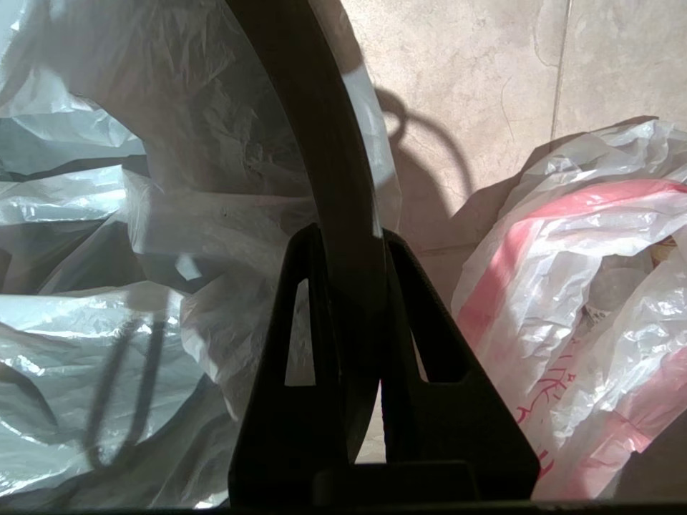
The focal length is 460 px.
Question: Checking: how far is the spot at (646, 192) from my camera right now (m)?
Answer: 0.368

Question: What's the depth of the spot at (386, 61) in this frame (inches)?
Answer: 14.5

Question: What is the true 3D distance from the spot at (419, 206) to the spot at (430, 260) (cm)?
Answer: 5.9

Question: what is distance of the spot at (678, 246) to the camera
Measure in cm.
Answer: 37.1

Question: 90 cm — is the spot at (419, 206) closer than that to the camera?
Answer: yes

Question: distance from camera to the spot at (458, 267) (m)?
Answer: 0.468

